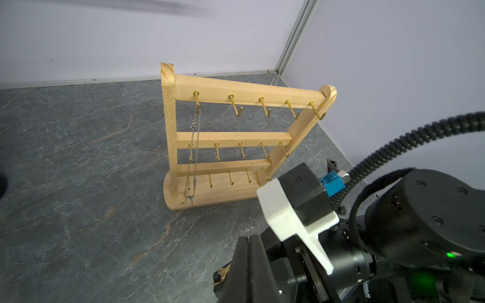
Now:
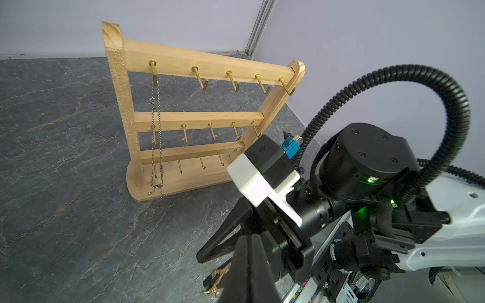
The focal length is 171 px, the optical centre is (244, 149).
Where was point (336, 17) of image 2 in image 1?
[372, 35]
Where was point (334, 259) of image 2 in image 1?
[368, 297]
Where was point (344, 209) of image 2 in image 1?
moved
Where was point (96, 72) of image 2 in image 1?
[146, 93]
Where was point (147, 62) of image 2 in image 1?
[192, 92]
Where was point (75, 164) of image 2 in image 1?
[124, 172]
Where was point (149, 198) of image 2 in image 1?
[181, 207]
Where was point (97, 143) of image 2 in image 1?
[142, 154]
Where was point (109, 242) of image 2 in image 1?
[145, 245]
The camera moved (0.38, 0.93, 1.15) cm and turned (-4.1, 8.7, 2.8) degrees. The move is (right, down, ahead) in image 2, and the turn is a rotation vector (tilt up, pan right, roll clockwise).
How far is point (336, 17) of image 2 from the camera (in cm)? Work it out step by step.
In image 1: (372, 35)
Lens distortion: small, but non-square pixels can throw off triangulation
Depth by eye ≈ 55.4 cm
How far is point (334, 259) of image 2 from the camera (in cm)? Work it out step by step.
In image 1: (368, 297)
Lens distortion: small, but non-square pixels can throw off triangulation
Depth by eye ≈ 40.5 cm
